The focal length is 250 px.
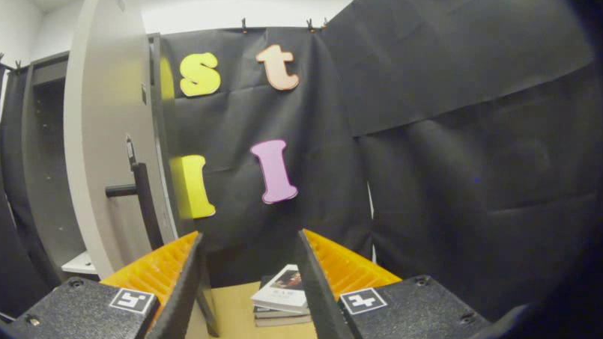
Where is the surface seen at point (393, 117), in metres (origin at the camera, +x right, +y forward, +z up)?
(0.182, 0.433, 0.105)

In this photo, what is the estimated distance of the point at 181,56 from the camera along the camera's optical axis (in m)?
0.422

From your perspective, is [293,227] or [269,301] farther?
[293,227]

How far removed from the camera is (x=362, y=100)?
481 millimetres

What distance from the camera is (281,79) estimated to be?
0.480 metres

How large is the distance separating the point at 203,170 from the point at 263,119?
6.62 inches

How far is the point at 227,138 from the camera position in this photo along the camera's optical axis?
1.485 feet

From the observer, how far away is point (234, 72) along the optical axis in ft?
1.515

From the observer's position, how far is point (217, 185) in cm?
44.3

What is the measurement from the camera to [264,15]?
671 mm

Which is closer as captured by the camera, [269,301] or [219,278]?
[269,301]

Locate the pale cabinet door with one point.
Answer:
[104,127]

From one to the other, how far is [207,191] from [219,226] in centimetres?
8.2

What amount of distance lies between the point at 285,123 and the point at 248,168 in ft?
0.419

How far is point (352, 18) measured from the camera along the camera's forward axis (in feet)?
1.402

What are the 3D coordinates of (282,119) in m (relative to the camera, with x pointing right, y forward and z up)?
(-0.038, 0.481, 0.116)

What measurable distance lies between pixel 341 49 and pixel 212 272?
61.9cm
